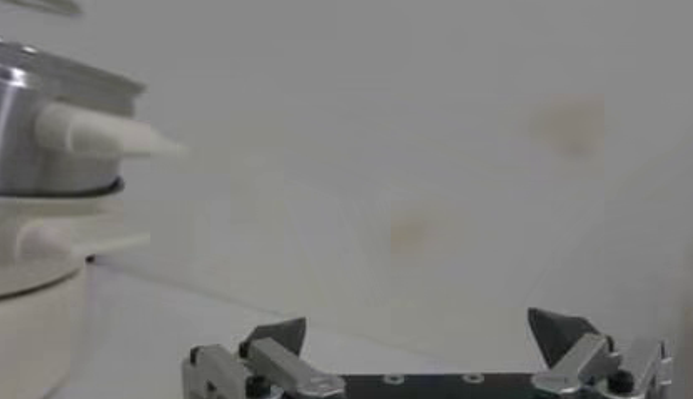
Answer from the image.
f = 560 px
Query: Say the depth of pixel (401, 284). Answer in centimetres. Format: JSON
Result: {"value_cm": 68.6}
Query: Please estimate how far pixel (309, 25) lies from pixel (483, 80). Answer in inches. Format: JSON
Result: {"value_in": 8.7}
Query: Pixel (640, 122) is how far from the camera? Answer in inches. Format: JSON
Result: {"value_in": 26.3}
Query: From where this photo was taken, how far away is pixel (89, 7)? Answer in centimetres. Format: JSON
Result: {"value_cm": 67.6}
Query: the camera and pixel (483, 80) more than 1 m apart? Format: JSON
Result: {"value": false}
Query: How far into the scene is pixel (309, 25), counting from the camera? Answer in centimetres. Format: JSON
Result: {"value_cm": 67.4}
